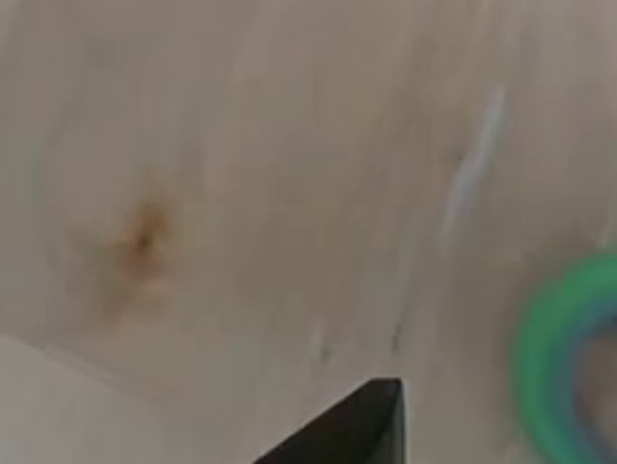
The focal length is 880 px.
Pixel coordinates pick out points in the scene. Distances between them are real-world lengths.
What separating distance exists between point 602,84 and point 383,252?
0.04 m

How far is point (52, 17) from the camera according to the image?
117 millimetres

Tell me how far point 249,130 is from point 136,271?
0.02 meters

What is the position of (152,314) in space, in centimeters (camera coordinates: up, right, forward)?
(-1.1, -2.0, 12.3)

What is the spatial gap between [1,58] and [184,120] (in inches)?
0.92

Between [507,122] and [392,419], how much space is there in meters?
0.04

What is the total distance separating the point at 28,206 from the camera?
122mm

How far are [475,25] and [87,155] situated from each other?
2.06 inches

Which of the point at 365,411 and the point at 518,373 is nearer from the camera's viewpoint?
the point at 365,411

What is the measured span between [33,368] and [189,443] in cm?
2.3

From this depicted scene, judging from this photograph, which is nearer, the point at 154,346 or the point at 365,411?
the point at 365,411

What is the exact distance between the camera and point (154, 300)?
122 mm

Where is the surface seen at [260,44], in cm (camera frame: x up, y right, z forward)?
(2.4, -0.6, 11.5)

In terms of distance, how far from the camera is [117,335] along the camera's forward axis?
0.12 meters

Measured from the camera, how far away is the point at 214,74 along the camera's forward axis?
116 millimetres

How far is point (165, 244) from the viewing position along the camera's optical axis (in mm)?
121

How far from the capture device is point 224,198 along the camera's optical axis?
0.12 m

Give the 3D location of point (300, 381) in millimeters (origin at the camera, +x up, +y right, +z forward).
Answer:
(-21, -1, 122)

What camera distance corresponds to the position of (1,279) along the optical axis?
0.406 ft

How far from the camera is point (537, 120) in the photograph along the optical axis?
11.3 centimetres
